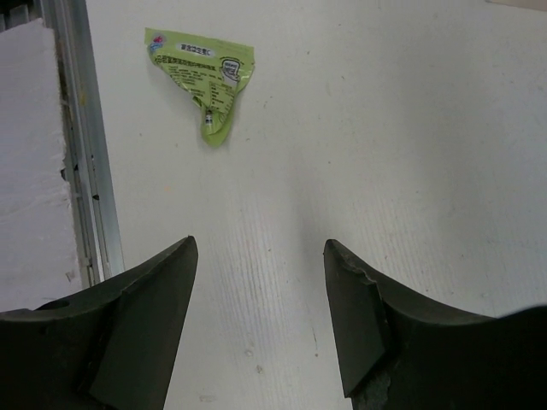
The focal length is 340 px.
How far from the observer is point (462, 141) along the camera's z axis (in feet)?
0.835

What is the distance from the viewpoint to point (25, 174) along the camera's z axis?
12.80 inches

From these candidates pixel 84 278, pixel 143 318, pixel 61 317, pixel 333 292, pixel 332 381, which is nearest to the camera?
pixel 61 317

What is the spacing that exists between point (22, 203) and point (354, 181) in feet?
1.033

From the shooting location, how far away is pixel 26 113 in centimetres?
33.2

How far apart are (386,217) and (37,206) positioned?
0.322 meters

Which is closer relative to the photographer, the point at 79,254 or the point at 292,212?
the point at 292,212

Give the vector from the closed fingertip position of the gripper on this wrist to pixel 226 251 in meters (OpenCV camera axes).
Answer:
(-0.034, 0.018, 0.134)

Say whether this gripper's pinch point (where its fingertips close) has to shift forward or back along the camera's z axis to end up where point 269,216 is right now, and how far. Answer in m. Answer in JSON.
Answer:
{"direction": "forward", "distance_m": 0.129}

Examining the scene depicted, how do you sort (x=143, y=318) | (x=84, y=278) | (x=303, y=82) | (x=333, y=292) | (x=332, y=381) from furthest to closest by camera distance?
(x=84, y=278) → (x=303, y=82) → (x=332, y=381) → (x=333, y=292) → (x=143, y=318)

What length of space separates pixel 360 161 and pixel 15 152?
1.092 ft

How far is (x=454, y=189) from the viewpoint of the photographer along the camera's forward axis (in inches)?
9.97

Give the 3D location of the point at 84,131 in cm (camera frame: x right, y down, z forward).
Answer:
(-19.0, -7.9, 33.2)

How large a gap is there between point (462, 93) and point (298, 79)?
13.0cm

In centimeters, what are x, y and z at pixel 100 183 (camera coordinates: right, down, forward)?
(-16.9, -2.6, 32.3)

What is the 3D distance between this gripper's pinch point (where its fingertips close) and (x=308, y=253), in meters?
0.127

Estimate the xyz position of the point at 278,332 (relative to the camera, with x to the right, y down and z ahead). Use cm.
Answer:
(0.4, 9.9, 27.0)

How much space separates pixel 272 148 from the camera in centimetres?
28.3

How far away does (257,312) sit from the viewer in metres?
0.274

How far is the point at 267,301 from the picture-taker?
27.3cm

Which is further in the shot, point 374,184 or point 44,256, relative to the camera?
point 44,256

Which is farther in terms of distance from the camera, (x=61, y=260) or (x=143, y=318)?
(x=61, y=260)

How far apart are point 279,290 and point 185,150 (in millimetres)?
147

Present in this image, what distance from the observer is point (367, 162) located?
0.267m

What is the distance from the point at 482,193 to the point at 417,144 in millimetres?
60

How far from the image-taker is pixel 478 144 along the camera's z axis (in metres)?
0.252

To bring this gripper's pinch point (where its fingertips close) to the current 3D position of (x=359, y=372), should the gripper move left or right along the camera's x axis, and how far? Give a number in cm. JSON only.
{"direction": "right", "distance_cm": 3.0}
